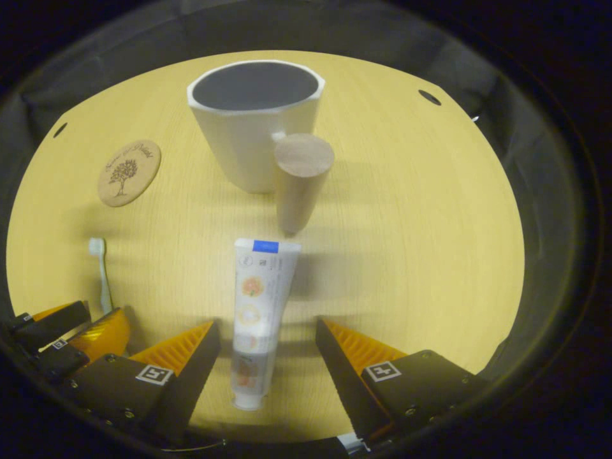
Need depth of pixel (202, 99) from the camera. Answer in a sentence. -> The z-distance from the camera to pixel (202, 99) is 8.7 centimeters.
Distance of pixel (268, 193) relative to the wooden peg handle near (301, 177)? Answer in a sentence. -> The vector from the wooden peg handle near (301, 177) to pixel (268, 193) has a length of 10.4 centimeters.
Is pixel (243, 368) or is the wooden peg handle near (301, 177) the farther one from the camera? Answer in a sentence. -> As for pixel (243, 368) and the wooden peg handle near (301, 177), the farther away is pixel (243, 368).
Tell me if pixel (361, 99) is farther away than the white toothpaste tube near (257, 306). Yes or no? -> yes
From the camera, how far is pixel (120, 310)? Answer in a sentence. -> The range from the camera to pixel (120, 310) is 10.5 centimeters.
